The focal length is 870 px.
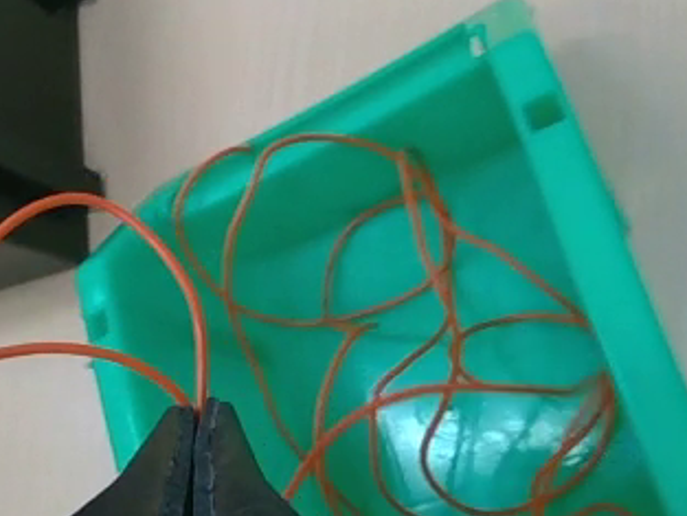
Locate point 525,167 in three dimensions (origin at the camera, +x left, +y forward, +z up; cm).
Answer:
(-4.9, 24.7, 2.4)

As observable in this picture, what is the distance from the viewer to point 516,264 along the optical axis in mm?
242

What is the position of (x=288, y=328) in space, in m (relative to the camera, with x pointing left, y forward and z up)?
(0.017, 0.270, -0.022)

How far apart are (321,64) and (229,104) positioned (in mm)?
36

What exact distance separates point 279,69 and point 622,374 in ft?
0.589

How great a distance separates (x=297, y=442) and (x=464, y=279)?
0.068 m

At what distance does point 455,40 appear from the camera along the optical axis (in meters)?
0.223

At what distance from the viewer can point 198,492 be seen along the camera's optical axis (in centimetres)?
9.9

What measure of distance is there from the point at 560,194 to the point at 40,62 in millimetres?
225

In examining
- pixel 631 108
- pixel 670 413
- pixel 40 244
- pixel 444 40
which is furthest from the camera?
pixel 40 244

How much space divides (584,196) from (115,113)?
8.34 inches

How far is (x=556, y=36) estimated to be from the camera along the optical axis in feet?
0.852

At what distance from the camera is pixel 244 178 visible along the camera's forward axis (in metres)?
0.238

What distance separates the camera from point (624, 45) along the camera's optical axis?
9.88 inches

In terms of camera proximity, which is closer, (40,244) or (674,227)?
(674,227)

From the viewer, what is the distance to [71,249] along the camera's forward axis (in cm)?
30.5

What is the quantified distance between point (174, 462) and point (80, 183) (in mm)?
216

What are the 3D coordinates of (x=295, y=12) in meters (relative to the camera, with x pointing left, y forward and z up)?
(0.017, 0.301, 0.083)

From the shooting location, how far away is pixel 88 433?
298 millimetres

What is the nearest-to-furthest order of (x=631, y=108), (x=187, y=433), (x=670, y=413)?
(x=187, y=433)
(x=670, y=413)
(x=631, y=108)

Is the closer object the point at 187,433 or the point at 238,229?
the point at 187,433

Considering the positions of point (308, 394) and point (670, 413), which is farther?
point (308, 394)

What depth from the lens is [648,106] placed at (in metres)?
0.244
